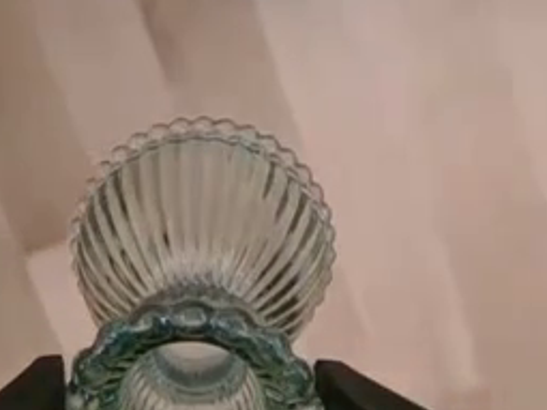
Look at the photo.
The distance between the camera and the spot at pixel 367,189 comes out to 34 centimeters.
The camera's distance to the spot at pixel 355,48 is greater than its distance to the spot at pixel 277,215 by 22 centimeters.
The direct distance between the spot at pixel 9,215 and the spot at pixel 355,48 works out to 17 centimeters.
